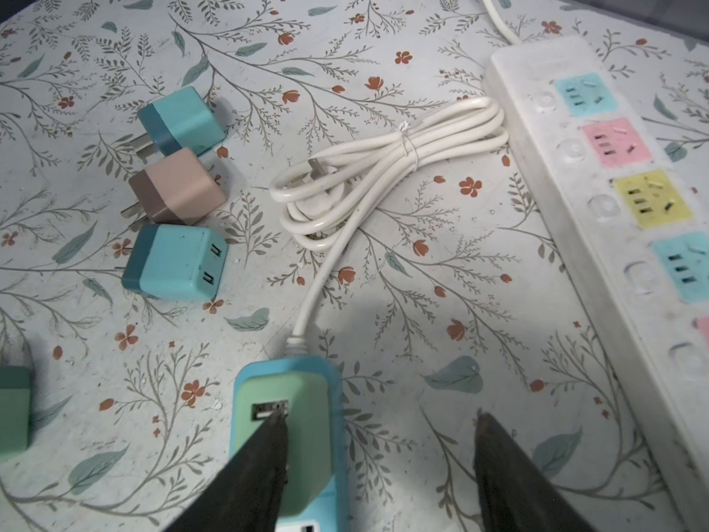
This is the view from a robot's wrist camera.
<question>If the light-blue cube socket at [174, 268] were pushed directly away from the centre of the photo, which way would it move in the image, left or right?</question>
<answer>Left</answer>
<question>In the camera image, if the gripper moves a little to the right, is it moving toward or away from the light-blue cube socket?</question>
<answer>Away from</answer>
